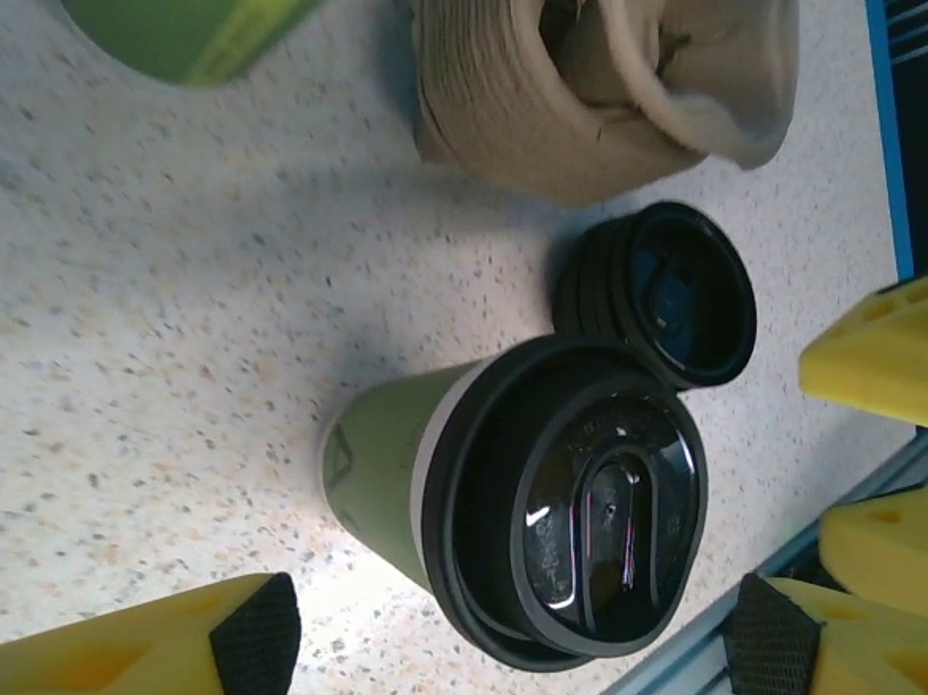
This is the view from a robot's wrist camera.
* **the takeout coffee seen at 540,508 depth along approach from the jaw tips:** 5 centimetres
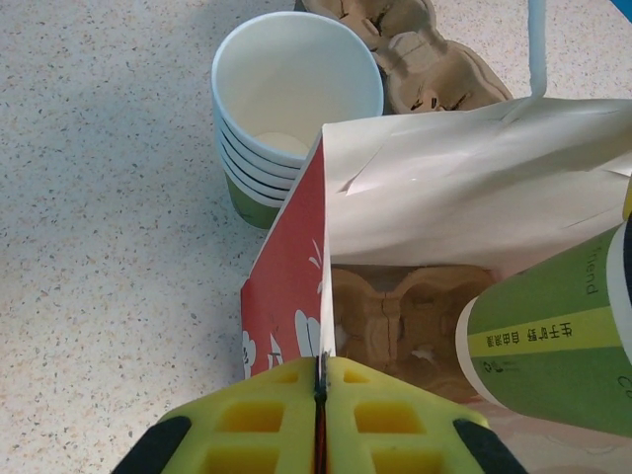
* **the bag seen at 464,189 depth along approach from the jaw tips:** 10 centimetres
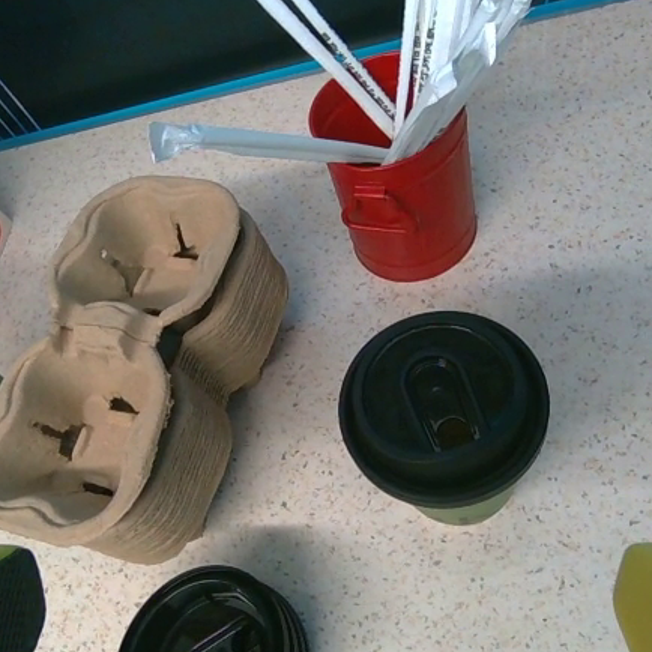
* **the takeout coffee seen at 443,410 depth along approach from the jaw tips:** 14 centimetres
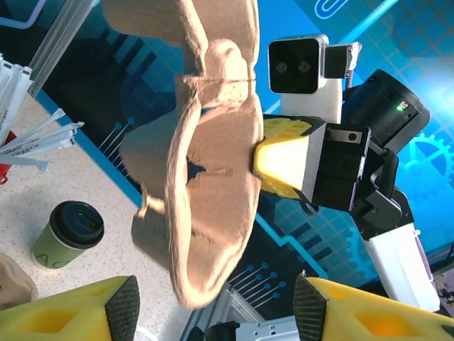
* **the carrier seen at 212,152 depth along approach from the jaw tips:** 10 centimetres
